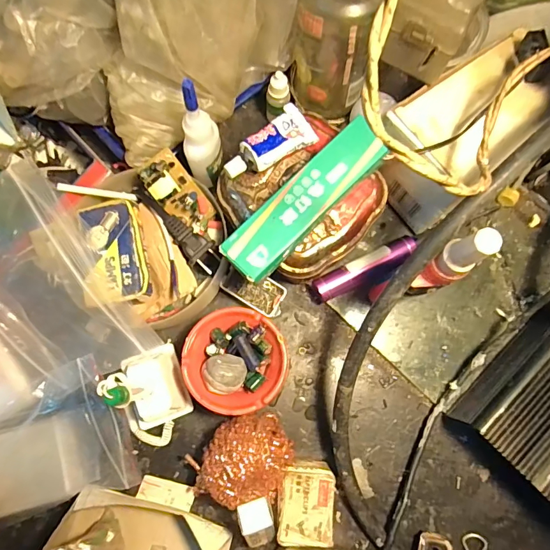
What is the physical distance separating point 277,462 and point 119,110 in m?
0.289

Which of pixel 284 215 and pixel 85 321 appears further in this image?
pixel 85 321

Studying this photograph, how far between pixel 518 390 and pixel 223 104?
0.309m

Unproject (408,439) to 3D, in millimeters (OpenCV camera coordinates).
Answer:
(111, 137, 350)

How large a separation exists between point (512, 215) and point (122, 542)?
16.76 inches

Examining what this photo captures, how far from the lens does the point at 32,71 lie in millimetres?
290

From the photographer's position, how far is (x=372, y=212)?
0.332 meters

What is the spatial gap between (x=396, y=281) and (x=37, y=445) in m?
0.296

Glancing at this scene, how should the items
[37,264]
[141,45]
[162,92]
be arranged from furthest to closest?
[37,264]
[162,92]
[141,45]

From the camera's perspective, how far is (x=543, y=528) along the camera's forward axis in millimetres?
338

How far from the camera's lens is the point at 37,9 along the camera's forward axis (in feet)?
0.837

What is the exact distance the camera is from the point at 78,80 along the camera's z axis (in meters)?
0.308

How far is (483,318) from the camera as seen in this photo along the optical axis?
367mm

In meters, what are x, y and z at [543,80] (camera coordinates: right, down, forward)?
(0.195, -0.141, 0.306)

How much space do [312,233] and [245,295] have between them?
81 mm

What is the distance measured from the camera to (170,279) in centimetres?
33.9

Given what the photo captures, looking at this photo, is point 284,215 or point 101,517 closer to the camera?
point 284,215

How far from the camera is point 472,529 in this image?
337mm

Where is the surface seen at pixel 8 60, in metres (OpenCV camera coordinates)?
(-0.182, -0.146, 0.286)

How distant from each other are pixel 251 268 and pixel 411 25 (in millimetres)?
189

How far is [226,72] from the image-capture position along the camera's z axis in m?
0.305

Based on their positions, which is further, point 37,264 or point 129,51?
point 37,264

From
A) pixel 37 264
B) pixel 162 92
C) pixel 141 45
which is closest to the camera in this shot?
pixel 141 45
